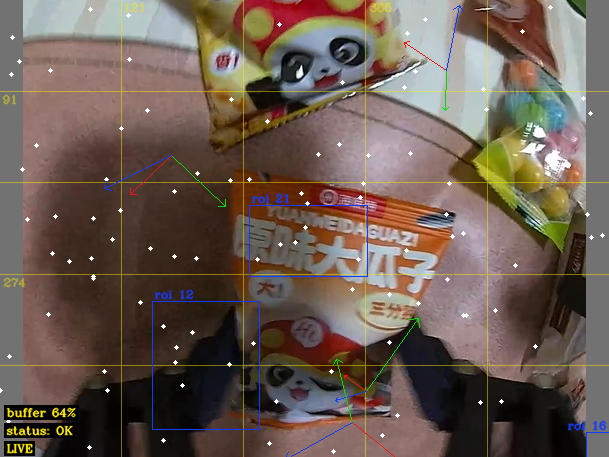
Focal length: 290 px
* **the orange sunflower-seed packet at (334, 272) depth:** 0.085 m
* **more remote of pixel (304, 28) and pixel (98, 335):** Pixel (98, 335)
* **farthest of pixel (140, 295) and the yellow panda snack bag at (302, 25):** Pixel (140, 295)
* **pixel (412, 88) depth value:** 0.129 m
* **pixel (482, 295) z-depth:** 0.152 m
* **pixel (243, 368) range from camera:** 0.092 m
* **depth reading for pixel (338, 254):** 0.083 m
